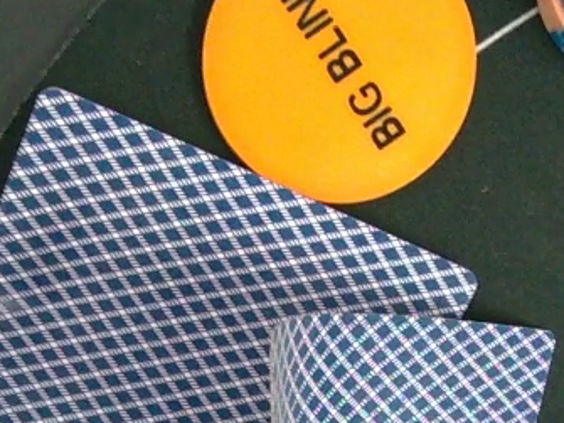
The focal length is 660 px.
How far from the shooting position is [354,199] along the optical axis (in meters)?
0.12

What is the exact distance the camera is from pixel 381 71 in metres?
0.12

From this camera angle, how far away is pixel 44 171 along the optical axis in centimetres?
11.5

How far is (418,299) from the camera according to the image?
0.393 ft

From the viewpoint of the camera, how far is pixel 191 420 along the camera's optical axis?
0.12m

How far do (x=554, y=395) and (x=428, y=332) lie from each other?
0.105 ft

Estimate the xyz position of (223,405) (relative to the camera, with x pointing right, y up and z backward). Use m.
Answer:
(-0.011, -0.036, -0.119)

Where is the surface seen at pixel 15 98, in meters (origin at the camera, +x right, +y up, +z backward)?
(-0.048, 0.020, -0.121)

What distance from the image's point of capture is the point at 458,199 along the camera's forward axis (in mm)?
124

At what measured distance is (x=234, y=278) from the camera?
0.387ft

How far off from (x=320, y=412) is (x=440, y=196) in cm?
4.5

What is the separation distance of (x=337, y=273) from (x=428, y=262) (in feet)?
0.05

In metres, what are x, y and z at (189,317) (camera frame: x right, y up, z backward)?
(-0.017, -0.019, -0.118)

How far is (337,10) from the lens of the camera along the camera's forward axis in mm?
116

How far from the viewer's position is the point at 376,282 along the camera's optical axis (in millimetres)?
119

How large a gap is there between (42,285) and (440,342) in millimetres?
72

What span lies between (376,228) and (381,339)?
0.02 meters

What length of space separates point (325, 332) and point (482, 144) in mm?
45
